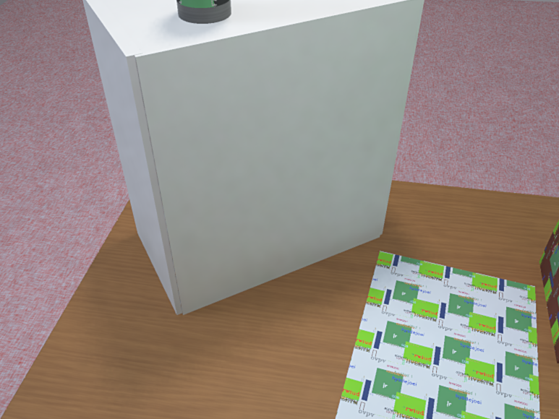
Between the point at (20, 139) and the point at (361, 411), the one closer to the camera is the point at (361, 411).
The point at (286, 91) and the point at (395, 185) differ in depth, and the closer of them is the point at (286, 91).
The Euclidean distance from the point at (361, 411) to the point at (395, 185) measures 41.0 centimeters.
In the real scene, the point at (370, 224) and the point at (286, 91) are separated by 28.3 centimeters, point to point.
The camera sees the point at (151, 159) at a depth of 52.6 centimeters.
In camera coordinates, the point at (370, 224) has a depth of 76.2 centimeters.
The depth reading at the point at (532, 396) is 60.0 centimeters.
